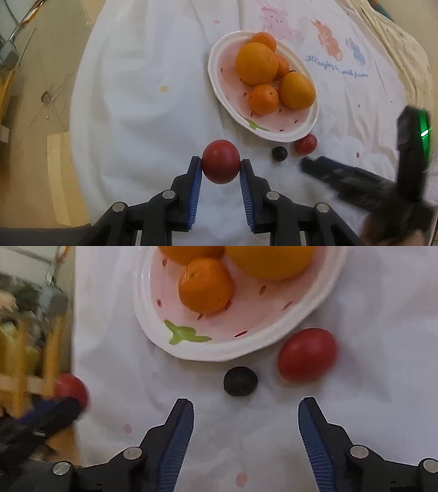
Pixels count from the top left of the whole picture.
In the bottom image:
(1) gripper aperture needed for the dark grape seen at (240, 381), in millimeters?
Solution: Maybe 24 mm.
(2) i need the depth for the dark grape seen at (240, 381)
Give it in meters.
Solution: Its depth is about 0.17 m.
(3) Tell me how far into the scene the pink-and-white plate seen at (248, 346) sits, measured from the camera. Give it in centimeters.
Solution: Close to 16 cm.
